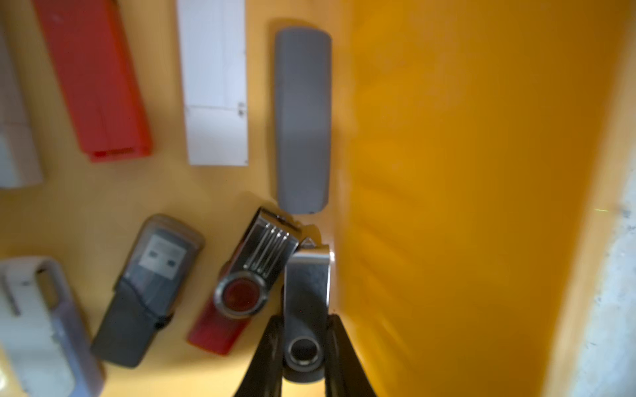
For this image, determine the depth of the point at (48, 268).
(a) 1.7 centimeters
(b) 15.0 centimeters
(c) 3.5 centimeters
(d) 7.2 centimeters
(d)
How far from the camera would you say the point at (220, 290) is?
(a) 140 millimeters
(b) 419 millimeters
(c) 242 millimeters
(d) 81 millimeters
(d)
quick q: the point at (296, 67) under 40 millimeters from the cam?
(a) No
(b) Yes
(a)
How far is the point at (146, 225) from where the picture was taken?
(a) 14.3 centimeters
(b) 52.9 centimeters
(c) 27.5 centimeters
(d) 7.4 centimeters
(d)
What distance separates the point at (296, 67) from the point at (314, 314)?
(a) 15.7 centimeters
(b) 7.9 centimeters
(b)
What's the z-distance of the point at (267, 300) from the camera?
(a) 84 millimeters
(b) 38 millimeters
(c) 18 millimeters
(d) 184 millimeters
(a)
